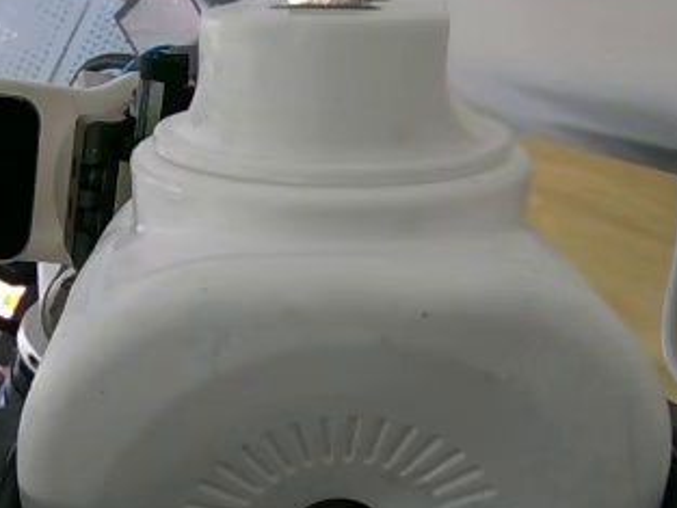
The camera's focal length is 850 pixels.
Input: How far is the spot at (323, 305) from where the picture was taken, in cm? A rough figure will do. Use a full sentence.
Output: In camera coordinates, the spot at (323, 305) has a depth of 7 cm.
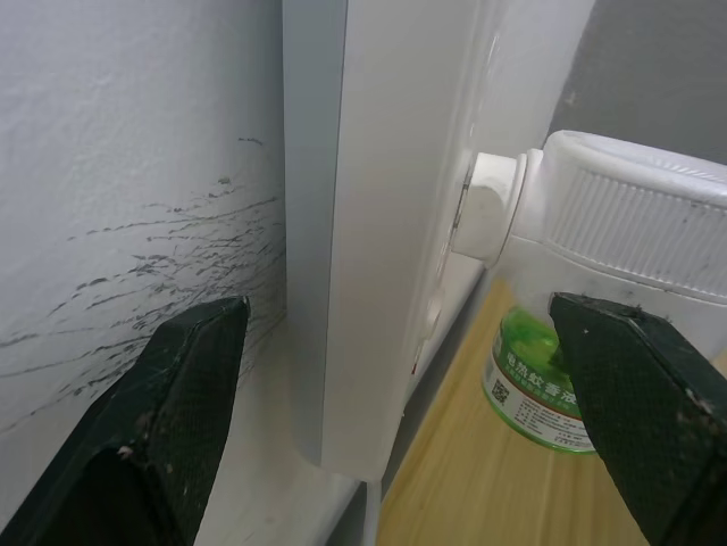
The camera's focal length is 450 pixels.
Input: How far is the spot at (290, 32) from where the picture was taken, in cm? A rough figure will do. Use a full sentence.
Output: In camera coordinates, the spot at (290, 32) has a depth of 7 cm.
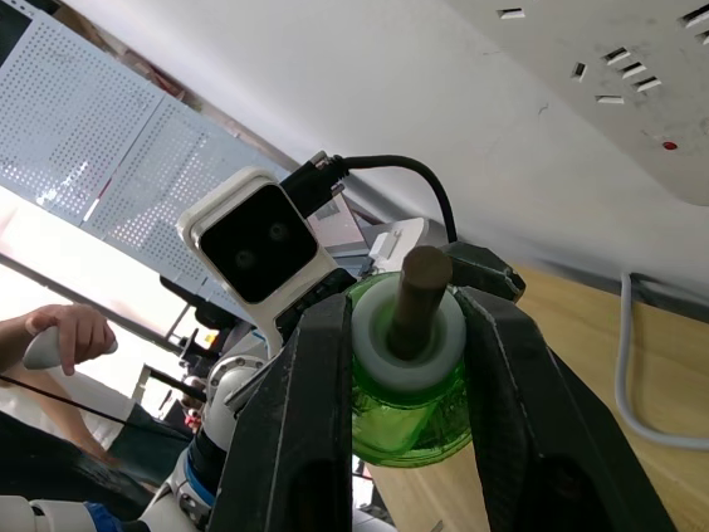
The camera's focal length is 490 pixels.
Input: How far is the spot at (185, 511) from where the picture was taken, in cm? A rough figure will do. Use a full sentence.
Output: In camera coordinates, the spot at (185, 511) has a depth of 35 cm.
